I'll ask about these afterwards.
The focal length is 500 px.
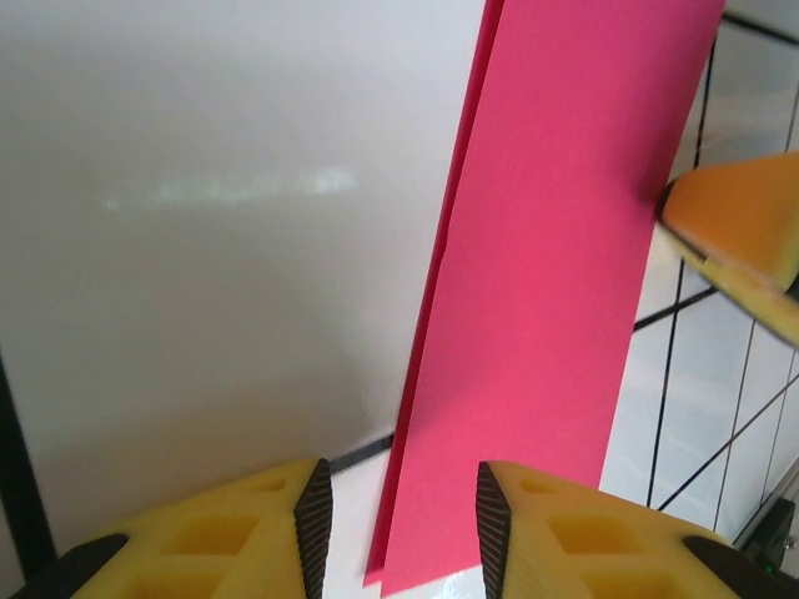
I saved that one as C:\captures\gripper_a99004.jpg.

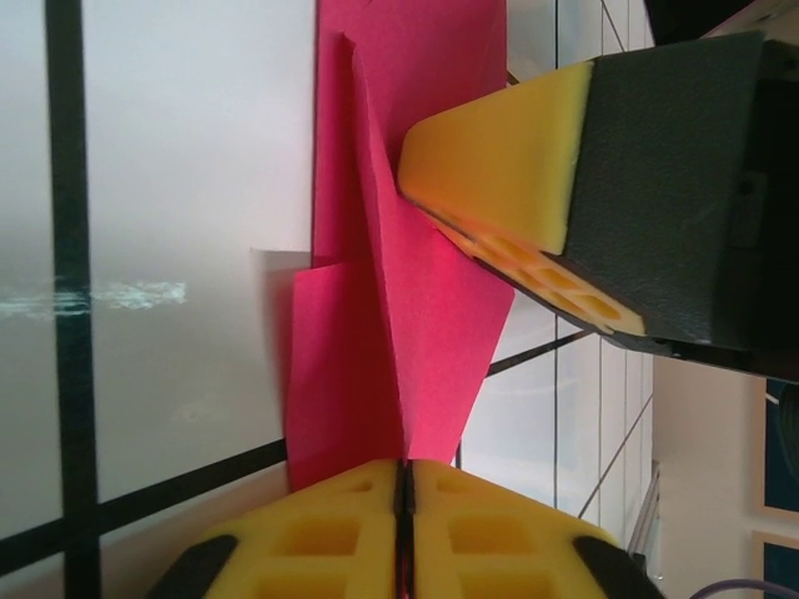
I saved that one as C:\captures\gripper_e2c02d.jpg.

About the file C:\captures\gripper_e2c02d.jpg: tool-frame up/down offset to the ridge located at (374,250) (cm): up by 3.8
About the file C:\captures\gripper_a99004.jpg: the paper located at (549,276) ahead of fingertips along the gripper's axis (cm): 5.2
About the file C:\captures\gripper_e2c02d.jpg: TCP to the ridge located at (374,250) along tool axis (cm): 2.5
